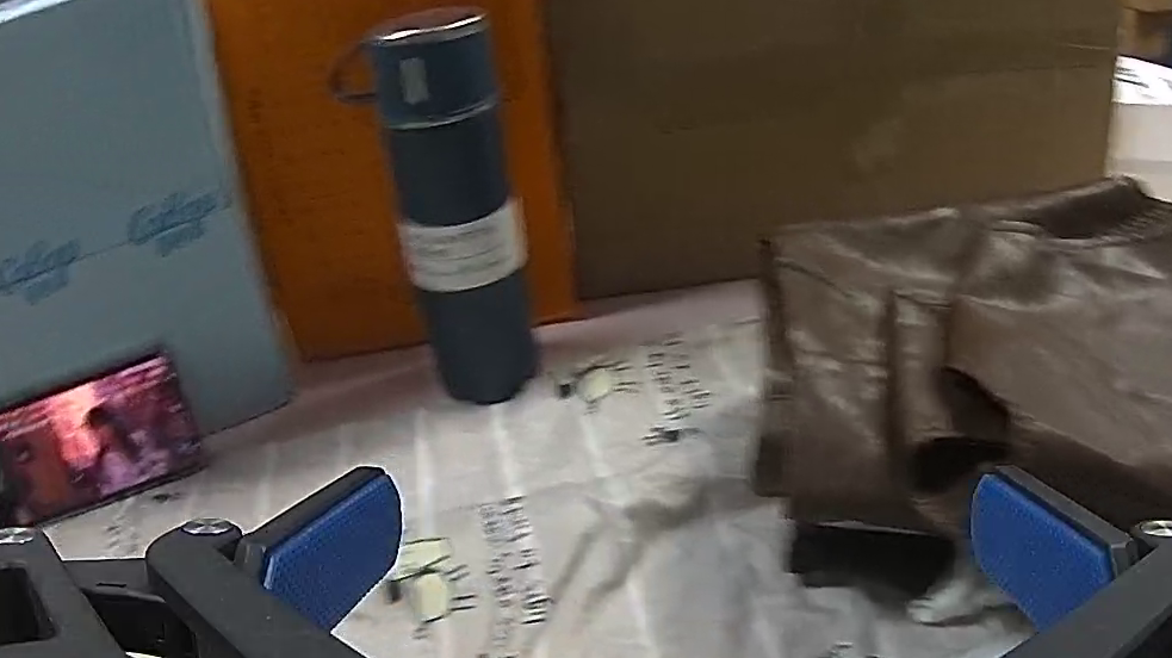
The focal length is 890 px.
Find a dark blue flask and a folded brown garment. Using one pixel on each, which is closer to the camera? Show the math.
Dark blue flask: at (462, 209), depth ≈ 46.5 cm
Folded brown garment: at (1058, 352), depth ≈ 33.3 cm
Compare the depths: 33.3 < 46.5
Closer to the camera: folded brown garment
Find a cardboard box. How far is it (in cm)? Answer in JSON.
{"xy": [831, 78], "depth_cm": 57.2}
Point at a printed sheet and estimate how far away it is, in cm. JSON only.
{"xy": [616, 542], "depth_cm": 38.4}
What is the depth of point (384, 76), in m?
0.430
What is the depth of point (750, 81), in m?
0.563
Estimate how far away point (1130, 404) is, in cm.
30.3
